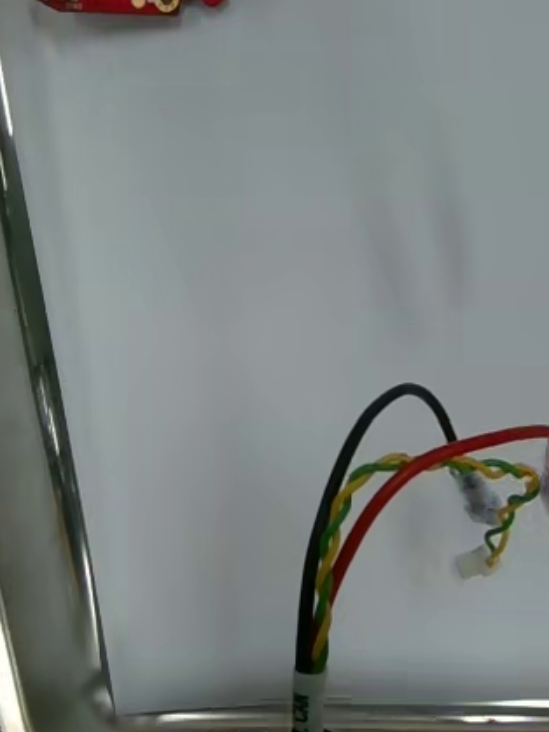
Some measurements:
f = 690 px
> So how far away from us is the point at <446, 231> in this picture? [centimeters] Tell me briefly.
The distance between the lens and the point at <446, 231> is 17.6 centimeters.
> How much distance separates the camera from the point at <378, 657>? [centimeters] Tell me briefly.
In this image, the depth of the point at <378, 657> is roughly 20.2 centimeters.
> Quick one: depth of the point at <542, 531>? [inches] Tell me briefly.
Looking through the camera, the point at <542, 531> is about 7.3 inches away.
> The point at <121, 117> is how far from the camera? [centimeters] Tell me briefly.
The depth of the point at <121, 117> is 18.6 centimeters.
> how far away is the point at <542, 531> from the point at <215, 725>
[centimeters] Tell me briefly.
The point at <542, 531> lies at a distance from the point at <215, 725> of about 11.9 centimeters.
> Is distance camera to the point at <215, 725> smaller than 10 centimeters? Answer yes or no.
No
